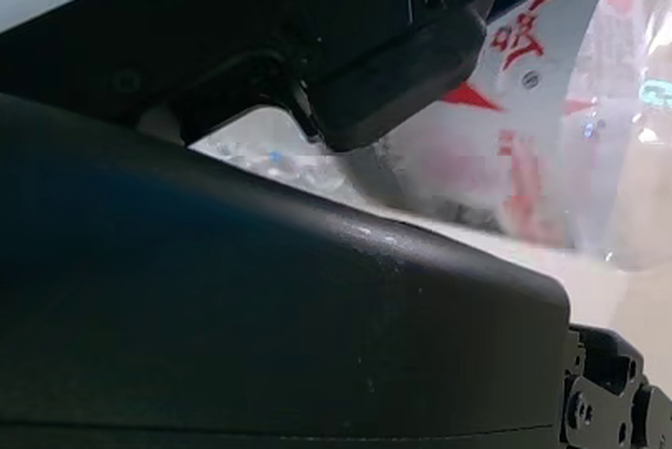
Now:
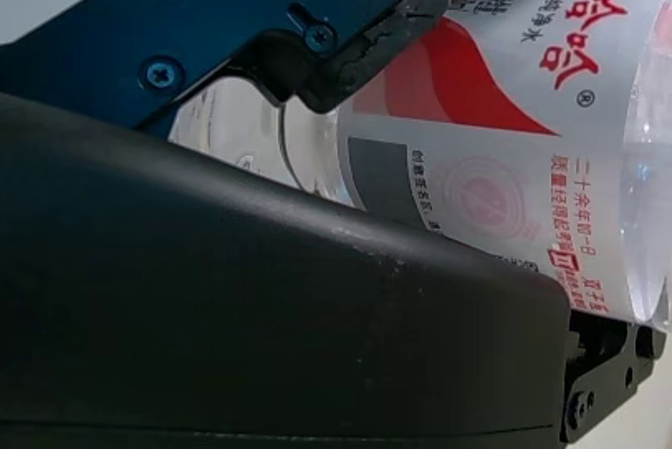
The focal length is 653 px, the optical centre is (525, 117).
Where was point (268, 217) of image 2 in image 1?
on the gripper
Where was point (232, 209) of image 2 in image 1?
on the gripper
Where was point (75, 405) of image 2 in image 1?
on the gripper
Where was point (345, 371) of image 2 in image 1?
on the gripper
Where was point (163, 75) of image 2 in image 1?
on the gripper
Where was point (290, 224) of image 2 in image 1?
on the gripper
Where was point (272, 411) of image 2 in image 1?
on the gripper
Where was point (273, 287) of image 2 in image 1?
on the gripper
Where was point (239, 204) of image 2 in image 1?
on the gripper
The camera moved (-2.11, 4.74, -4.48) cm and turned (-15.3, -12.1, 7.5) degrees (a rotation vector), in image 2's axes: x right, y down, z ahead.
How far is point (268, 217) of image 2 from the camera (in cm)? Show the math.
Same point in image 1: it moves with the camera, so can't triangulate
Depth ≈ 5.8 cm
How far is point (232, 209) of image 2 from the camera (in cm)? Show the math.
Same point in image 1: it moves with the camera, so can't triangulate
Depth ≈ 5.6 cm
